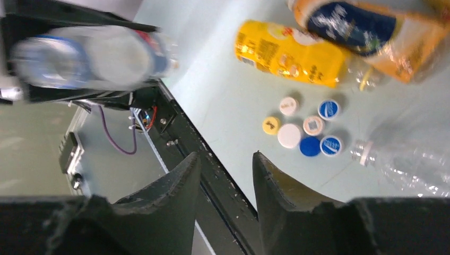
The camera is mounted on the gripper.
[request] Which vertical edge of the picture, left or right, is nearest to the blue bottle cap near (310, 143)?
(A) right
(B) left
[reply] A
[request] If you swept your gaze across the photo from one side edge to the other, which edge, right or left, should you start from to reach the blue bottle cap near (310, 143) as late as possible?
(A) right
(B) left
[reply] B
[request] Would a rightward sideways sweep of the gripper, in the camera's view, be the direction that could clip the yellow cap near (270, 123)?
(A) yes
(B) no
[reply] A
